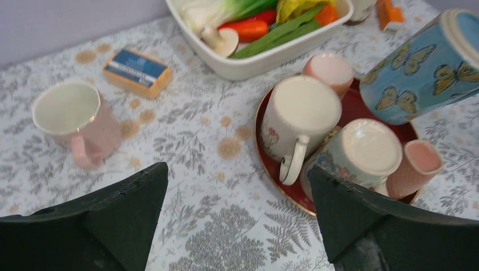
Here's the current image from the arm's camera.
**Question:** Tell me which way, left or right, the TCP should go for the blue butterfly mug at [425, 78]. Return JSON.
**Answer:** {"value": "right"}

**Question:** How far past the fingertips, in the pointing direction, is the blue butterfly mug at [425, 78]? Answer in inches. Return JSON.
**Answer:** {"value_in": 5.1}

